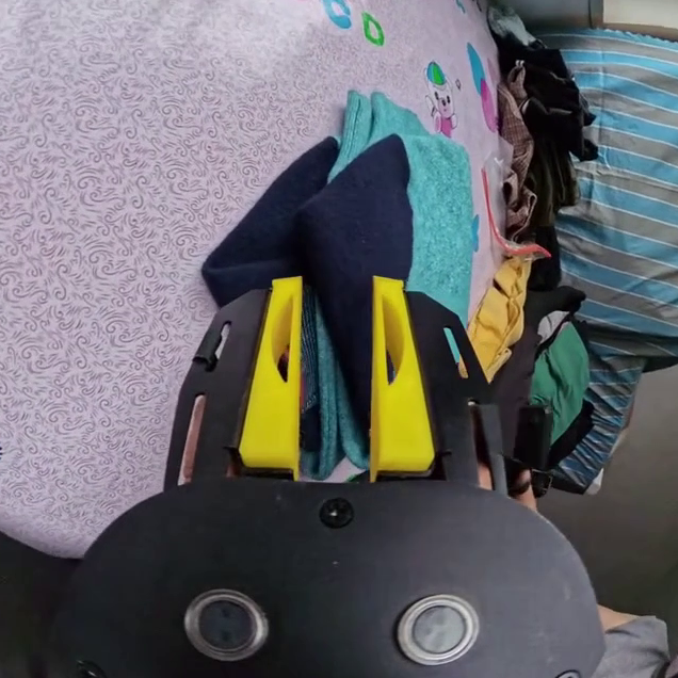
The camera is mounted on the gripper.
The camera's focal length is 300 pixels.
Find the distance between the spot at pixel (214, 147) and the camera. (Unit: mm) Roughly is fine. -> 163
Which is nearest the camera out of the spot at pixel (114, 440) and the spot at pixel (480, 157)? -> spot at pixel (114, 440)
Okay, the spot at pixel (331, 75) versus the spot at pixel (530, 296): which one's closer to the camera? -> spot at pixel (331, 75)
